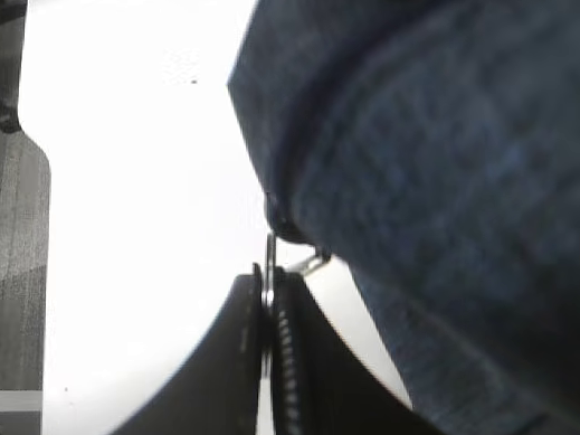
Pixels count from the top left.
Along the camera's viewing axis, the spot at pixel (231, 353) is 8 cm out.
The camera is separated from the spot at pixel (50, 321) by 26 cm.
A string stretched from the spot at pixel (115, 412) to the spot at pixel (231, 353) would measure 17 cm.
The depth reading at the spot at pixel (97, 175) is 30 cm.
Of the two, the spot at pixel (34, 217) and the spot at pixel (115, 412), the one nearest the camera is the spot at pixel (115, 412).
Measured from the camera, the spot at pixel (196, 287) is 25 cm away.
